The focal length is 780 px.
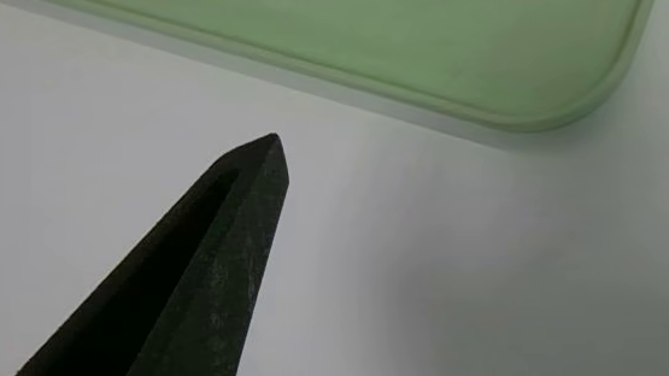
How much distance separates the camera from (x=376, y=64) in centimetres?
25.9

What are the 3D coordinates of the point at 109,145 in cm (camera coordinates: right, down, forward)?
(-7.6, -1.5, 29.9)

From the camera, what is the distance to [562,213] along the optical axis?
21.9 centimetres

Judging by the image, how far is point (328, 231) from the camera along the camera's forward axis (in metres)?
0.251

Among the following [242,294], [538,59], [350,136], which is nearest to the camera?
[242,294]

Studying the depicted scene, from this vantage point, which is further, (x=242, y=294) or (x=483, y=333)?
(x=483, y=333)

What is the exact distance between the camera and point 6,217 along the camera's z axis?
308 millimetres

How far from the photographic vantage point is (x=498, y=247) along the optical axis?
224 mm

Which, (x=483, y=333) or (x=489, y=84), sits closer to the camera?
(x=483, y=333)

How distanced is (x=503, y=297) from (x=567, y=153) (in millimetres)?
46

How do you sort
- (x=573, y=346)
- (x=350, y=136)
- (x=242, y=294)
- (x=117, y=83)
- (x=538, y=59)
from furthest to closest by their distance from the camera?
(x=117, y=83) → (x=350, y=136) → (x=538, y=59) → (x=573, y=346) → (x=242, y=294)

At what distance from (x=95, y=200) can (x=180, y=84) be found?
49 mm

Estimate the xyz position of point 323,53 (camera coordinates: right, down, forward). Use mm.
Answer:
(-2, -45, 269)

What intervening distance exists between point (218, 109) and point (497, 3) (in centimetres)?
10.2

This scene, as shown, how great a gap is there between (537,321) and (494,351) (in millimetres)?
15

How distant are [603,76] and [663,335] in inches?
3.09

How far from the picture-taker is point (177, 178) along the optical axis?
0.281 meters

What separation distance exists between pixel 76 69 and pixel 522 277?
18.9cm

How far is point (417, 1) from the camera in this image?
260mm

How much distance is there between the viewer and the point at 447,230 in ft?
0.764

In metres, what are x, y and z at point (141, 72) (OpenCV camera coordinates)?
(-0.066, -0.041, 0.303)

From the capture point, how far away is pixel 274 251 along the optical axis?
0.257 m

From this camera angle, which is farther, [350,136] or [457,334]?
[350,136]
